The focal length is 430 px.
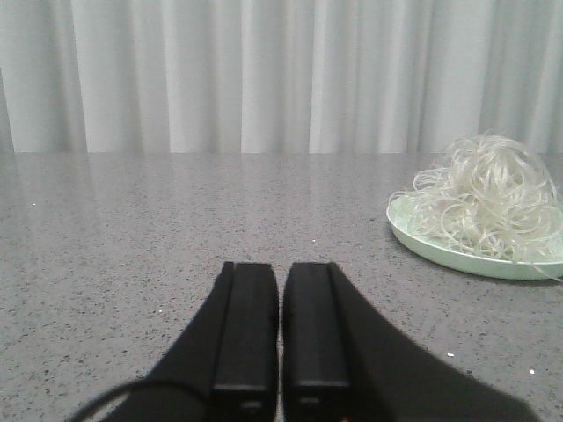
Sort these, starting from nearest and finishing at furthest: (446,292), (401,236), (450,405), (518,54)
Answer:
1. (450,405)
2. (446,292)
3. (401,236)
4. (518,54)

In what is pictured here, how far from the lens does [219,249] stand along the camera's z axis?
405 millimetres

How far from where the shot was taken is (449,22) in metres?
0.747

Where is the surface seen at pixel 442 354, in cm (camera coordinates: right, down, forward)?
(9.6, 9.8, 26.2)

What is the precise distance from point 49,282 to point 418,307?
0.286 m

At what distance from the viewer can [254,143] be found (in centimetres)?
80.3

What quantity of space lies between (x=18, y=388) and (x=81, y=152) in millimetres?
654

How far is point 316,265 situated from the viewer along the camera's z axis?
0.117 m

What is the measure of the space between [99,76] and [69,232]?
420mm

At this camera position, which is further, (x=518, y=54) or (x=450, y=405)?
(x=518, y=54)

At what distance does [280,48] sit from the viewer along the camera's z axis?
0.764 metres

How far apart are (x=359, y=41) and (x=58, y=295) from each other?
62.6 centimetres

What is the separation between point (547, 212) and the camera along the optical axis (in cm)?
34.0

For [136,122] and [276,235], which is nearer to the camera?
[276,235]

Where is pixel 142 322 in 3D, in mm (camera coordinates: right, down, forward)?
(-95, 89, 294)

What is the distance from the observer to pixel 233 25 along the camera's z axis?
746 mm

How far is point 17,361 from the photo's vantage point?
258 millimetres

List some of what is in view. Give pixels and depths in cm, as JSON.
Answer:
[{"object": "plate", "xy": [440, 251], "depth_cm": 35.4}]
